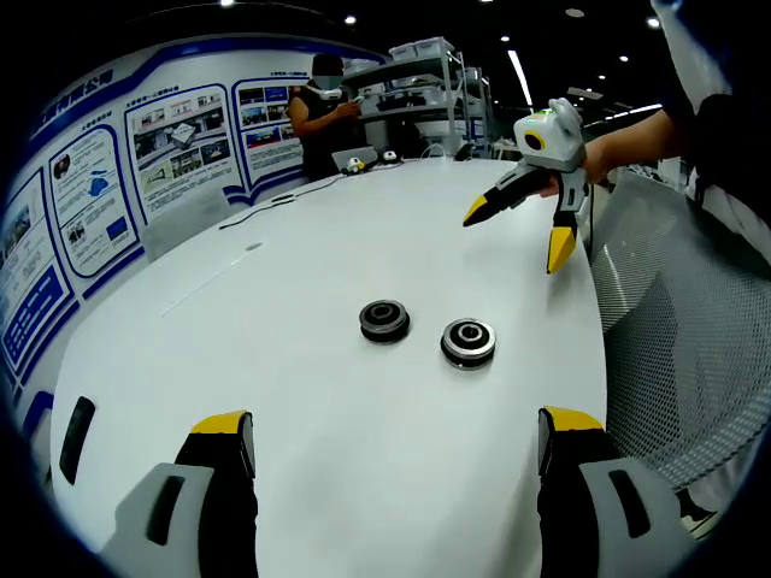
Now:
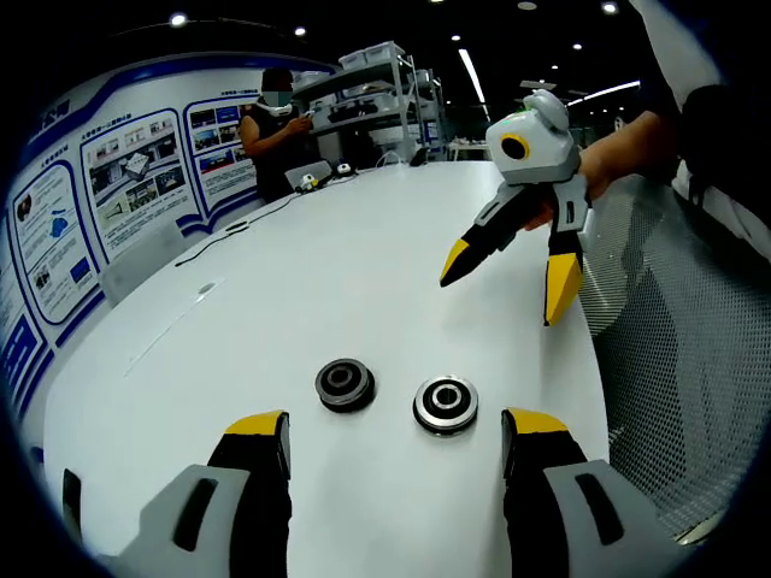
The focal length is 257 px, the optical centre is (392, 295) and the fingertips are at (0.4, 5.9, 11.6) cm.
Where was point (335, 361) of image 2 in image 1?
[377, 301]
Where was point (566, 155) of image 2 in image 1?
[573, 153]
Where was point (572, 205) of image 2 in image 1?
[573, 192]
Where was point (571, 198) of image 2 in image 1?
[573, 186]
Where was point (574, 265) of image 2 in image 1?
[570, 235]
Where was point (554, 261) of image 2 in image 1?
[556, 231]
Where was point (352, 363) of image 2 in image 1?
[392, 303]
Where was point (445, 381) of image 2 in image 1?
[469, 322]
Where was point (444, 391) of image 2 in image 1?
[467, 328]
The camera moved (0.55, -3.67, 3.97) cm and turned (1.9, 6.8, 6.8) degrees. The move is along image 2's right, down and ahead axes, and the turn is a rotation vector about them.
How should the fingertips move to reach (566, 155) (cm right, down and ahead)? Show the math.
Same point in image 1: (573, 153)
Lens distortion: too large to triangulate
Depth ≈ 14.8 cm
Right of the camera ≈ 14.1 cm
Down from the camera ≈ -11.3 cm
Offset = (right, down, depth) - fingertips = (14.1, -11.3, 14.8) - (0.4, 5.9, 11.6) = (13.7, -17.2, 3.2) cm
If I closed now, would that point be between the fingertips? no
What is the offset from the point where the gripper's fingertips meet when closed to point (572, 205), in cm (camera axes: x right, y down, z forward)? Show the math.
Same point in image 1: (573, 192)
Lens distortion: too large to triangulate
Depth ≈ 15.4 cm
Right of the camera ≈ 14.0 cm
Down from the camera ≈ -7.0 cm
Offset = (right, down, depth) - fingertips = (14.0, -7.0, 15.4) - (0.4, 5.9, 11.6) = (13.6, -12.9, 3.8) cm
If I closed now, would that point be between the fingertips? no
